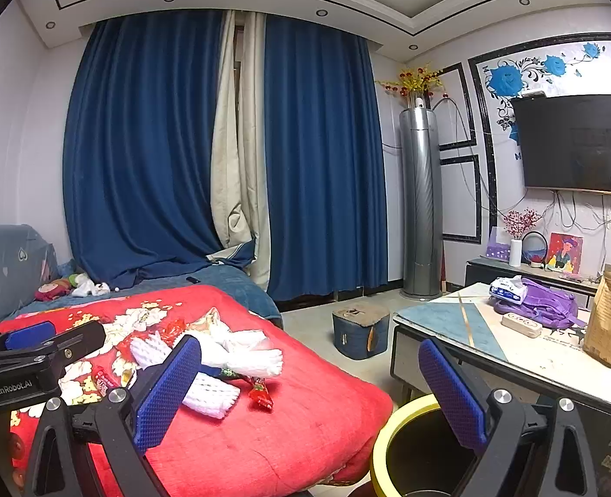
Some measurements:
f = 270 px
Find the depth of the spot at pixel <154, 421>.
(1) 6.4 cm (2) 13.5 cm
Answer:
1
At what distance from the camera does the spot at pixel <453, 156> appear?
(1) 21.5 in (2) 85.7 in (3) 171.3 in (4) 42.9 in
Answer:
2
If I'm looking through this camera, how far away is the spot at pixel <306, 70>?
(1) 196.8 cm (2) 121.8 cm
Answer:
1
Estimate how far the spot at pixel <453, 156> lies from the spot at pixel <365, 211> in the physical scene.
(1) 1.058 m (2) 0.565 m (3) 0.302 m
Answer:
1
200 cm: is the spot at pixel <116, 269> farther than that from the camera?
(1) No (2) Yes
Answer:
1
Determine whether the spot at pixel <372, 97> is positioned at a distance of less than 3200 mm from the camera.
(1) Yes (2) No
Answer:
1
